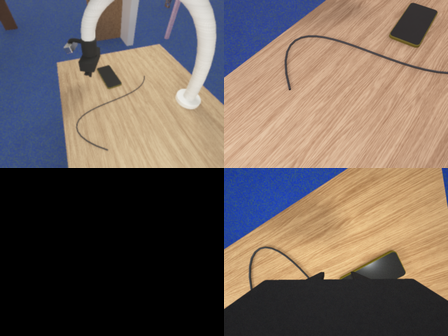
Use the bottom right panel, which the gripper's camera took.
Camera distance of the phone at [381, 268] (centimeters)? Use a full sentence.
Relative to the camera, the phone at [381, 268] sits at a depth of 18.7 cm.
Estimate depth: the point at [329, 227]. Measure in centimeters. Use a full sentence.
The distance from the camera to the point at [329, 227] comes out to 17.7 cm.
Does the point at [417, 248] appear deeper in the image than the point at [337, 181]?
yes
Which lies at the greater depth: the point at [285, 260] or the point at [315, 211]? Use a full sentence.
Of the two, the point at [285, 260] and the point at [315, 211], the farther is the point at [285, 260].
